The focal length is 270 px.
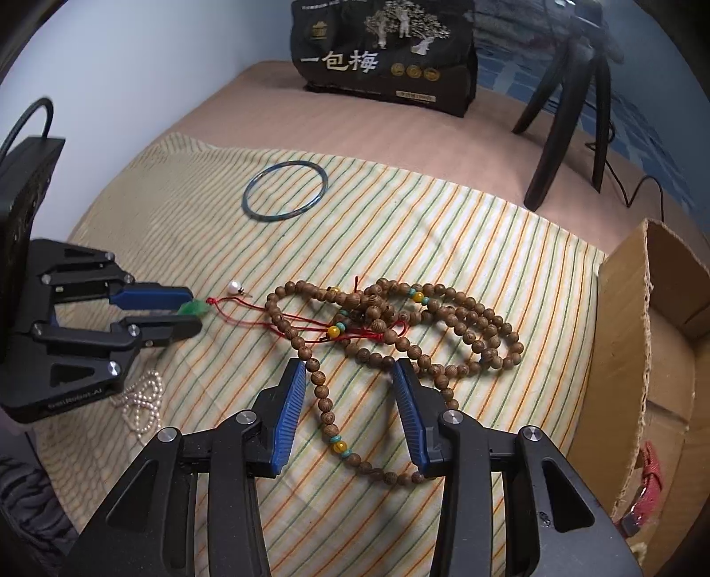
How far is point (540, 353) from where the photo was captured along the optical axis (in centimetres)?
12.1

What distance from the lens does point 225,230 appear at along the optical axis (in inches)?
7.50

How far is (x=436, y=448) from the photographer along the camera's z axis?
0.216 feet

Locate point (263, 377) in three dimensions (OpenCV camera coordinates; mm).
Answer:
(-46, 44, 136)

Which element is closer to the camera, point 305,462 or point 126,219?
point 305,462

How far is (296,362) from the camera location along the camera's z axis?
0.363ft

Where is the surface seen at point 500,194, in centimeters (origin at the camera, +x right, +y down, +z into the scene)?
(11.9, -7.9, 18.1)

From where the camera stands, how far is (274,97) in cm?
30.8

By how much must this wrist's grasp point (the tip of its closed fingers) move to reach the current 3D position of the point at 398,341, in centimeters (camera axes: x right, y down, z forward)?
(2.3, -1.3, 0.3)

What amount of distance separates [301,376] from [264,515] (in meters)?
0.08

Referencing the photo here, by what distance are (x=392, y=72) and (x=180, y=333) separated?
0.32 meters

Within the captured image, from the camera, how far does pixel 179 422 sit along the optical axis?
0.420 ft

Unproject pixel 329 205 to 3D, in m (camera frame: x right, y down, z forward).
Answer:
(-0.014, -0.064, 0.187)

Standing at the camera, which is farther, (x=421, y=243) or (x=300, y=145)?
(x=300, y=145)

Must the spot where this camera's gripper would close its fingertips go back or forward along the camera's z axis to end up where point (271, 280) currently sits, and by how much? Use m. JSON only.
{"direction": "forward", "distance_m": 0.035}

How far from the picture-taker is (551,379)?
4.47 inches

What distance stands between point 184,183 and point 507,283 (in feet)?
0.99

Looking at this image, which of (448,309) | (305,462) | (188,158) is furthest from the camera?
(188,158)

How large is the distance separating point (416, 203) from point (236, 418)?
165 millimetres

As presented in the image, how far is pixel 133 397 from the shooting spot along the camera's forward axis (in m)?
0.14

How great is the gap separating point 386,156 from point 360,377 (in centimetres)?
17.8

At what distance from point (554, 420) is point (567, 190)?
20.3 cm

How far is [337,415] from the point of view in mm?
123

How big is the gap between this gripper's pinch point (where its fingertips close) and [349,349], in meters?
0.01

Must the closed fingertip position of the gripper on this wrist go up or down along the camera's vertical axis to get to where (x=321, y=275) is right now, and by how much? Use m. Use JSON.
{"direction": "up", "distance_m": 0.048}

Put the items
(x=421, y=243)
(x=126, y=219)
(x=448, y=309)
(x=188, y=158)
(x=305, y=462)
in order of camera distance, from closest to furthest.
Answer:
(x=305, y=462), (x=448, y=309), (x=421, y=243), (x=126, y=219), (x=188, y=158)
